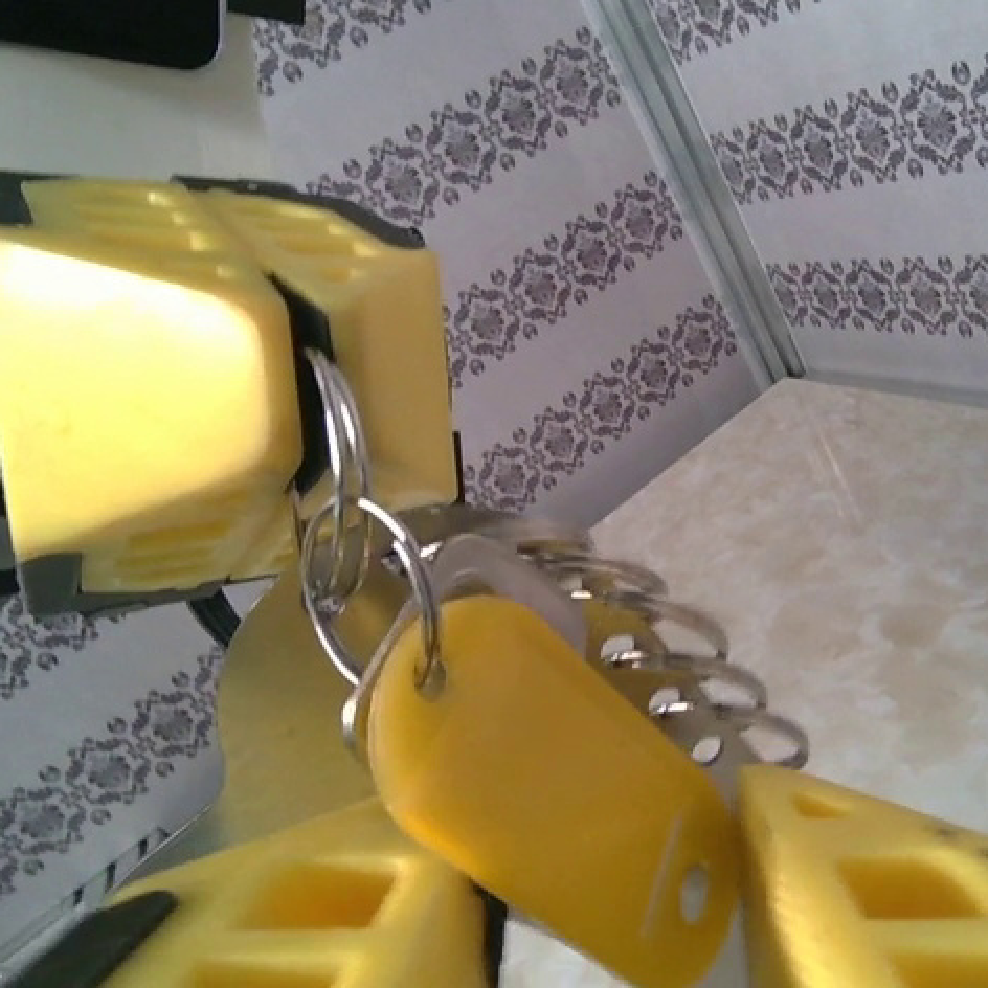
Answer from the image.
Q: Compute the x-y correction (tool frame, no approach) needed to point the gripper at the key @ (543, 790).
A: 0.3in to the left and 0.7in up, then it's aligned.
